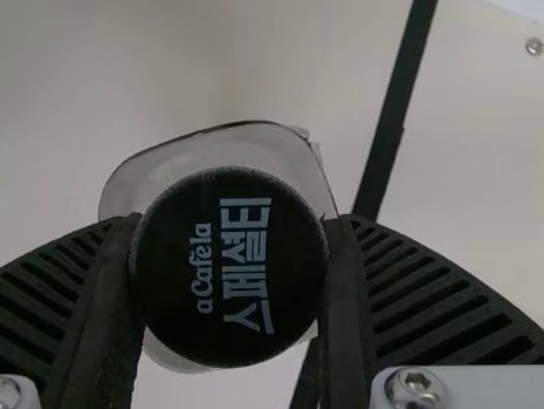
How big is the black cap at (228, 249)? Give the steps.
Actual size ≈ 3.7 cm
Edge pixels: (228, 168), (228, 365)
Size in pixels = 365 - 168 = 197 px
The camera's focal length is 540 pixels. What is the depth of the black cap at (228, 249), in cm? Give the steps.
Distance from the camera = focal length * actual size / size in pixels = 540 * 3.7 / 197 = 10.1 cm
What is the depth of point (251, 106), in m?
0.368
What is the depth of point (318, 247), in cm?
9.8
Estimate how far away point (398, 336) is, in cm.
8.0
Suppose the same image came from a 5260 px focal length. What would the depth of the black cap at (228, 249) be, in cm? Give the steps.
Distance from the camera = focal length * actual size / size in pixels = 5260 * 3.7 / 197 = 98.8 cm
